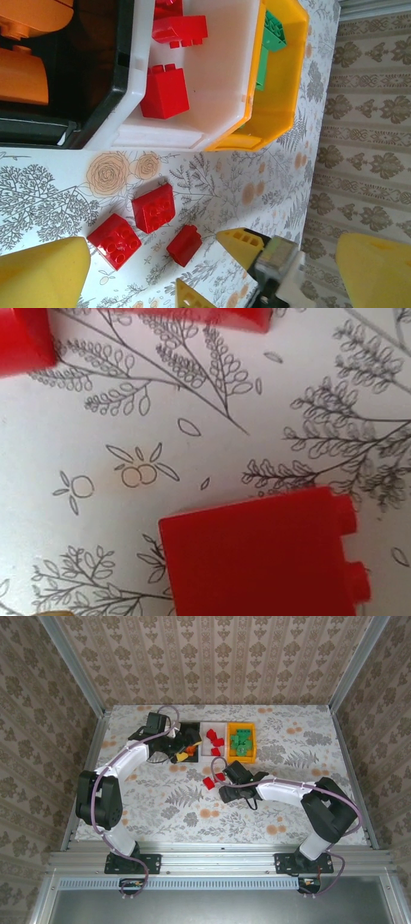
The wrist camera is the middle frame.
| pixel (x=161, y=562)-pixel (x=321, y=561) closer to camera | pixel (x=321, y=561) |
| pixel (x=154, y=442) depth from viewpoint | 11.9 cm |
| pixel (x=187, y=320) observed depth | 11.6 cm |
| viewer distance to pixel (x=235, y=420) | 11.6 cm |
